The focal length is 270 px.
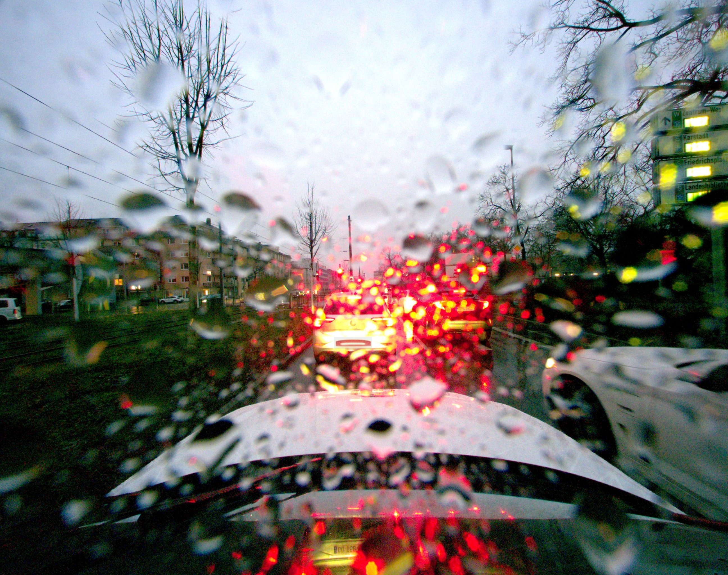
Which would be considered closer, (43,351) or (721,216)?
(43,351)

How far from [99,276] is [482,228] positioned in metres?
44.4

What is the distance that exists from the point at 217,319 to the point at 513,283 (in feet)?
137

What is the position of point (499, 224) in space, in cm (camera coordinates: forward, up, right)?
(1421, 316, 680)

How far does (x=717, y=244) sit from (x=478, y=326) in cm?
2499

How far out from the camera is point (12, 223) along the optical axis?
32.9 m

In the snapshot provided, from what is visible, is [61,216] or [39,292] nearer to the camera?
[61,216]

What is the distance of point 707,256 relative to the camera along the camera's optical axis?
21.2m

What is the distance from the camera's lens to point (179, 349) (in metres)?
6.75

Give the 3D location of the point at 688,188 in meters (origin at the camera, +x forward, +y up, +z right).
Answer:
(6.27, 2.21, 7.36)

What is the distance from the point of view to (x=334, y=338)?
5192mm

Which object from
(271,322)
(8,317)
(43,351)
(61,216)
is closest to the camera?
(43,351)

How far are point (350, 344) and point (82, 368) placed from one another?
5.26 meters

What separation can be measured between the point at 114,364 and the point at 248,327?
508 cm

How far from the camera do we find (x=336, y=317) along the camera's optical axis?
5.30 m

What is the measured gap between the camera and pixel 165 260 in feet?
192

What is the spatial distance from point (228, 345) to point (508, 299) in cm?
1665

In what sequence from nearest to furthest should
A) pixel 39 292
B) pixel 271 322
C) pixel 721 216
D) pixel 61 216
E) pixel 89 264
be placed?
1. pixel 271 322
2. pixel 61 216
3. pixel 721 216
4. pixel 39 292
5. pixel 89 264

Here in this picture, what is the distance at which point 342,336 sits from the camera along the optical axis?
524cm

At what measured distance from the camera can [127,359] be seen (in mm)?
6140

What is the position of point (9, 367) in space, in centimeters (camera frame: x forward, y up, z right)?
(576, -169, -760)

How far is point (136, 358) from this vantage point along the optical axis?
6239mm

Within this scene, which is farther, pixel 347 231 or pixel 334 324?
pixel 347 231
